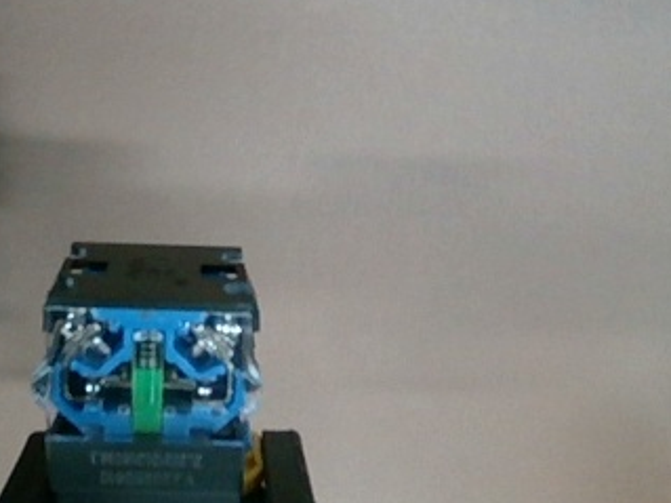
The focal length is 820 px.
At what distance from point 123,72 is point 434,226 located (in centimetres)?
10.2

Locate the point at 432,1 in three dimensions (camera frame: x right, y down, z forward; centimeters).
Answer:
(2.5, -6.7, 21.6)

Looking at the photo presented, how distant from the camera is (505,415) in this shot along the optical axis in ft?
0.944

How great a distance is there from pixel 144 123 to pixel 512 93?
10.3 centimetres

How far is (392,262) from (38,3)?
127mm

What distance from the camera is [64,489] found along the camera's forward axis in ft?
0.441

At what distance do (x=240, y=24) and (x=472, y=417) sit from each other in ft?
0.505

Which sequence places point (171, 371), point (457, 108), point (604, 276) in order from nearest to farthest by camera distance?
point (171, 371), point (457, 108), point (604, 276)

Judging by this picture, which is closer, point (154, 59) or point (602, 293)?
point (154, 59)

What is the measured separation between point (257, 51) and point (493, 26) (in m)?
0.064

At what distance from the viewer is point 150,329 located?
0.426ft

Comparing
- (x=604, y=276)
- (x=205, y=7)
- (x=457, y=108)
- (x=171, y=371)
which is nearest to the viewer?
(x=171, y=371)

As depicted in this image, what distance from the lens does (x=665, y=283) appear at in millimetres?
273

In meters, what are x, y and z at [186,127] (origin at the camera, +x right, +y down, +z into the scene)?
(-0.041, -0.034, 0.221)

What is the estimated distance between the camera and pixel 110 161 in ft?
0.726

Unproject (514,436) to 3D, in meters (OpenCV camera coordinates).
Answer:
(0.059, 0.062, 0.293)

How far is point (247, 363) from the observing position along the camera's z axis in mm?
136

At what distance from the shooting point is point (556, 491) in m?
0.308

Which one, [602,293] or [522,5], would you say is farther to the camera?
[602,293]

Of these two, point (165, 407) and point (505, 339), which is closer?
point (165, 407)

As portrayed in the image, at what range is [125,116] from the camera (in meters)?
0.216

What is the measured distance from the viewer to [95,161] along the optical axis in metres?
0.221
